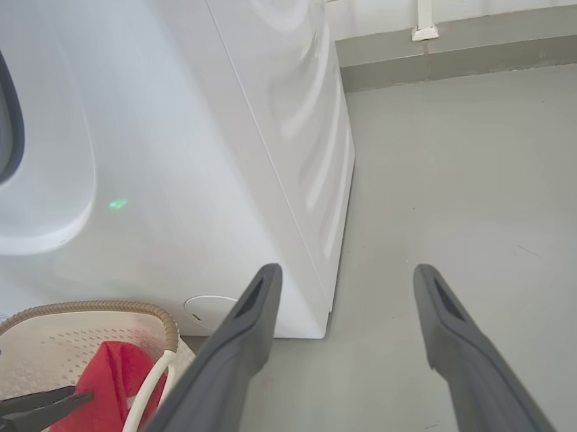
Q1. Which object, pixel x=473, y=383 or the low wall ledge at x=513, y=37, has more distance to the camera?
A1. The low wall ledge at x=513, y=37 is further away.

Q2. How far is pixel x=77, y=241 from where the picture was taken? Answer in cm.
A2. Roughly 36 cm from the viewpoint.

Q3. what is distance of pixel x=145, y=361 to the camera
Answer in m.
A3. I'd say 0.42 m.

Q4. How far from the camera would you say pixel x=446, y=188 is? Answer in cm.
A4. Pixel x=446, y=188 sits about 60 cm away.

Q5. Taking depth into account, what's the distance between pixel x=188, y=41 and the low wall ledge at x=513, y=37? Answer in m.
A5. Straight line: 0.97 m.

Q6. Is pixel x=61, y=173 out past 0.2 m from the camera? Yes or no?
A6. Yes.

